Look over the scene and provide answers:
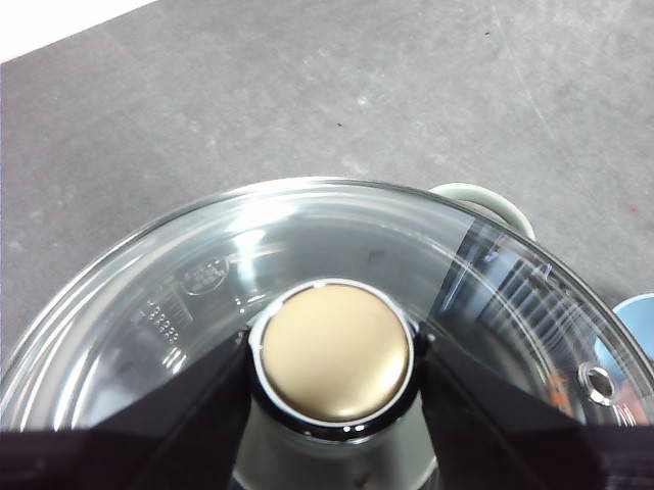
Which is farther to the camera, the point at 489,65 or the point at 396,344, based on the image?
the point at 489,65

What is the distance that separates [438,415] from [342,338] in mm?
27

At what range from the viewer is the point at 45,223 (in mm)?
390

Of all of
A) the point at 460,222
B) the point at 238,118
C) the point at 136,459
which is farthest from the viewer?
the point at 238,118

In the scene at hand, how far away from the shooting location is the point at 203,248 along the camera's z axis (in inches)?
7.65

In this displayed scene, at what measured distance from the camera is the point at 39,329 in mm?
175

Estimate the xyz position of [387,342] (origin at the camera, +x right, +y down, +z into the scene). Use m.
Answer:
(0.012, 0.023, 0.109)

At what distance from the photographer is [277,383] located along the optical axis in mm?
103

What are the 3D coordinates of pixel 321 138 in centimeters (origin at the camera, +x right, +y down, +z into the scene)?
(-1.3, -10.2, 44.1)

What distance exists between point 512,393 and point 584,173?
0.396 m

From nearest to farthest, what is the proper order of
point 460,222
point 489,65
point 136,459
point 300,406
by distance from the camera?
point 136,459
point 300,406
point 460,222
point 489,65

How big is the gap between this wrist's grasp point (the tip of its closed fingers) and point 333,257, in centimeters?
7.5

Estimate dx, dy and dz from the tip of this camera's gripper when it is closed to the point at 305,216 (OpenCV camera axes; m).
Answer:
(-0.013, -0.039, 0.069)

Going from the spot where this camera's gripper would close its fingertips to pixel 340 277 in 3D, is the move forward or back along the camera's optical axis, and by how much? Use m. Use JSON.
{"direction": "forward", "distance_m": 0.072}

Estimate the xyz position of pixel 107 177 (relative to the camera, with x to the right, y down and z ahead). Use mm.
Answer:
(-201, -61, 413)

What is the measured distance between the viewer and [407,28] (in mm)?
530

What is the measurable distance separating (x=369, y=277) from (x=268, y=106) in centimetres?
30.9

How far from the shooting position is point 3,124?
0.449 meters

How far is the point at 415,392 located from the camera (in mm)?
106

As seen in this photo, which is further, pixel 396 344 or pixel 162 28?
pixel 162 28

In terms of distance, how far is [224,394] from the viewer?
9.8 centimetres

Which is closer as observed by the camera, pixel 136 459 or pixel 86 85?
pixel 136 459

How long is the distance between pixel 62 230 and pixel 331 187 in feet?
0.947

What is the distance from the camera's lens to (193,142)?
0.434m

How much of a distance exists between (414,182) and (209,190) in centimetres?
18.1

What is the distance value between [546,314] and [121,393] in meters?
0.166

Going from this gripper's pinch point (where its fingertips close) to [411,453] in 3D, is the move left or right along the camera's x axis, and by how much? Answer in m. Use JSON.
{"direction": "right", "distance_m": 0.020}
